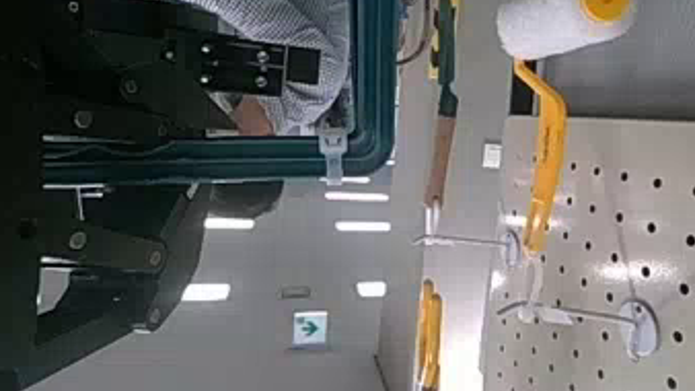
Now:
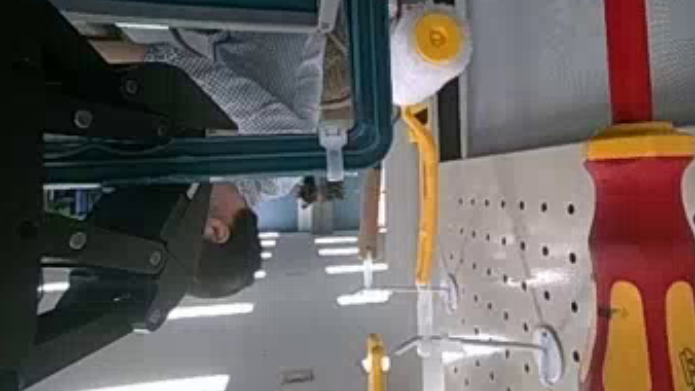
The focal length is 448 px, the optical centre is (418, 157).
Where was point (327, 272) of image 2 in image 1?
[327, 197]
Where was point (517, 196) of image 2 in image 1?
[619, 166]
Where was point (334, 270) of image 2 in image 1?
[333, 196]
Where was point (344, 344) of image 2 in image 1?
[342, 268]
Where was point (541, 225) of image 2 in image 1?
[651, 201]
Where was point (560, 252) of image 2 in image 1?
[673, 232]
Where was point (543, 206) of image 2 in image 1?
[657, 182]
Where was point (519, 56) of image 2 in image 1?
hidden
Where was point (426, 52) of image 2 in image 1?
[593, 9]
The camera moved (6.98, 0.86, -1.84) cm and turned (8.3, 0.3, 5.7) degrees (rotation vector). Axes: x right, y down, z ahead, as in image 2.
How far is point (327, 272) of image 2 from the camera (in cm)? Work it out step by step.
In image 1: (327, 197)
Lens distortion: small
With the camera's turn undone = (327, 197) rotated by (-8.3, -0.3, -5.7) degrees = (330, 273)
Shift in x = 330 − 327 = 3 px, too small to triangulate
Depth ≈ 426.0 cm
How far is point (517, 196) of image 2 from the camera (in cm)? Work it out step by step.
In image 1: (619, 166)
Lens distortion: small
With the camera's turn undone = (619, 166) rotated by (-8.3, -0.3, -5.7) degrees = (621, 211)
Shift in x = 621 − 517 = 104 px
Pixels from centre = 621 − 418 = 203 px
Depth = (focal length × move right − pixels from centre × move ahead) / shift = (448 × 6.98 − 203 × (-1.84)) / 104 = (3127.04 − (-373.52)) / 104 = 3500.56 / 104 = 33.7 cm
